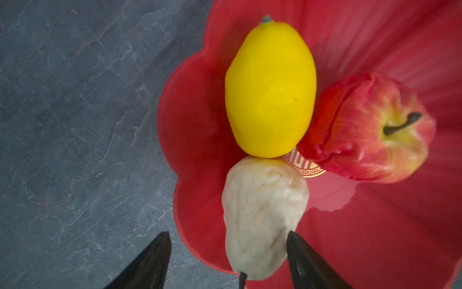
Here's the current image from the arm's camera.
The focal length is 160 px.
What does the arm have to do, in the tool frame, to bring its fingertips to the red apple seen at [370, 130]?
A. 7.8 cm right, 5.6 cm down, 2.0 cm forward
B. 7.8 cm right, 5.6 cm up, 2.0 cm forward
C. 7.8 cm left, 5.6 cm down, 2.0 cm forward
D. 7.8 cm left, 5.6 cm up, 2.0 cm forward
B
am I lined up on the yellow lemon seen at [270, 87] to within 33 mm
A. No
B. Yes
A
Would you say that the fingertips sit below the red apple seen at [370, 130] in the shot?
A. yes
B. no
A
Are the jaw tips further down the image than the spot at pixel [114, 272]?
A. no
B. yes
A
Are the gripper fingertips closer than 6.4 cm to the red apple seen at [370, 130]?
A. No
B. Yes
A
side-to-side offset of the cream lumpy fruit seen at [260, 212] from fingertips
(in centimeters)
1.9 cm right.
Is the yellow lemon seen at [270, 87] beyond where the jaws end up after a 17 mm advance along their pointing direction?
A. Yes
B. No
A
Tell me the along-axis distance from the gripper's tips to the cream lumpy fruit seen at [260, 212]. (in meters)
0.009 m.
